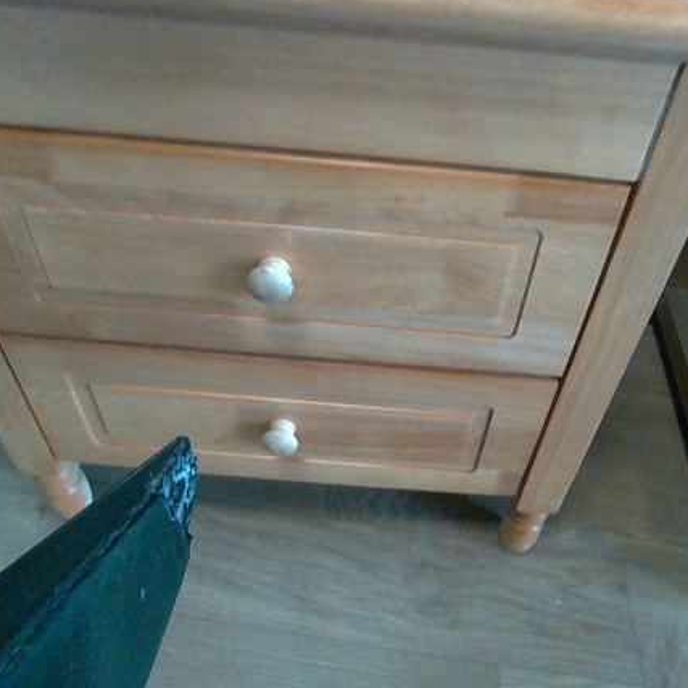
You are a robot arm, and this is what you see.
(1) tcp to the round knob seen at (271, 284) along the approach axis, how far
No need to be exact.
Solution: Around 23 centimetres to go.
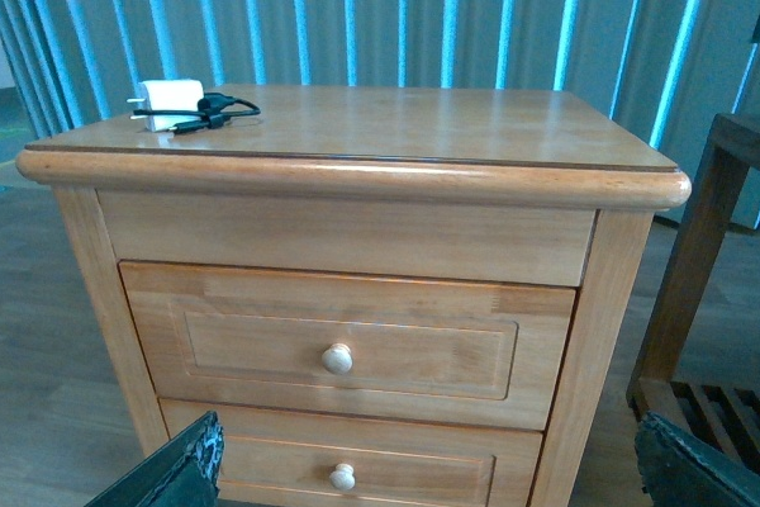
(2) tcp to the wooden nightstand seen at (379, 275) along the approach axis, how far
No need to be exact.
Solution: Around 28 centimetres to go.
